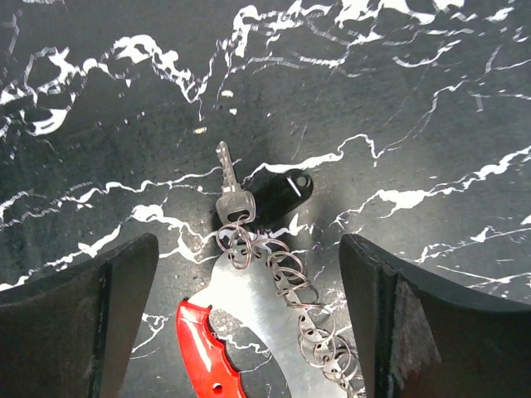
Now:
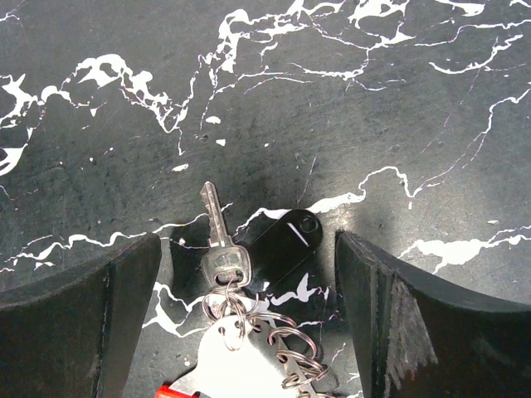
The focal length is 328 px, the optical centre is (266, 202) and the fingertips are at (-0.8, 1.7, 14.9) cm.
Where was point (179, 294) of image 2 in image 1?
[197, 230]
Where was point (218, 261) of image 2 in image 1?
[230, 203]
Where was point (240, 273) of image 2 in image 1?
[246, 212]
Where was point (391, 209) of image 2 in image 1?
[361, 166]
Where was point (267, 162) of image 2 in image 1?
[269, 128]
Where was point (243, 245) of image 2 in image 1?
[249, 190]
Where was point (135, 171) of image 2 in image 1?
[163, 132]
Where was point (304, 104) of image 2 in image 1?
[298, 84]
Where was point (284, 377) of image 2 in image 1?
[277, 292]
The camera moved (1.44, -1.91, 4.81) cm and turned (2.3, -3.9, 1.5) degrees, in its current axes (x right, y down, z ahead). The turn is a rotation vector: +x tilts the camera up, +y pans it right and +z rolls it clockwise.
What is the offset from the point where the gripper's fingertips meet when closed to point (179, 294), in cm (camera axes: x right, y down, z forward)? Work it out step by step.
In image 1: (197, 230)
Lens distortion: small
Without the rotation = (197, 230) rotated by (-2.3, 3.9, -1.5) degrees = (221, 244)
Disparity in y = 244 - 294 = -50 px
Pixels from centre = 244 - 202 = 42 px
Depth = (focal length · move down - pixels from centre · move ahead) / disparity = (328 · (-1.91) - 42 · 4.81) / (-50) = (-626.48 - 202.02) / (-50) = -828.5 / (-50) = 16.6 cm
Right of the camera = (x - centre x) · depth / focal length = (179 - 266) · 16.6 / 328 = -4.4 cm
Down from the camera = (y - centre y) · depth / focal length = (294 - 202) · 16.6 / 328 = 4.7 cm
From the fingertips = (right, down, depth) - fingertips = (-4.4, 4.7, 16.6) - (-0.8, 1.7, 14.9) = (-3.6, 3.0, 1.7) cm
Between the fingers? no
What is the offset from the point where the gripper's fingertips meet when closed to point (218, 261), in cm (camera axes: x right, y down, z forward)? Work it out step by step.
In image 1: (230, 203)
Lens distortion: small
Without the rotation = (230, 203) rotated by (-2.3, 3.9, -1.5) degrees = (253, 217)
Disparity in y = 217 - 261 = -44 px
Pixels from centre = 217 - 202 = 15 px
Depth = (focal length · move down - pixels from centre · move ahead) / disparity = (328 · (-1.91) - 15 · 4.81) / (-44) = (-626.48 - 72.15) / (-44) = -698.63 / (-44) = 15.9 cm
Right of the camera = (x - centre x) · depth / focal length = (218 - 266) · 15.9 / 328 = -2.3 cm
Down from the camera = (y - centre y) · depth / focal length = (261 - 202) · 15.9 / 328 = 2.9 cm
From the fingertips = (right, down, depth) - fingertips = (-2.3, 2.9, 15.9) - (-0.8, 1.7, 14.9) = (-1.5, 1.2, 1.0) cm
Between the fingers? maybe
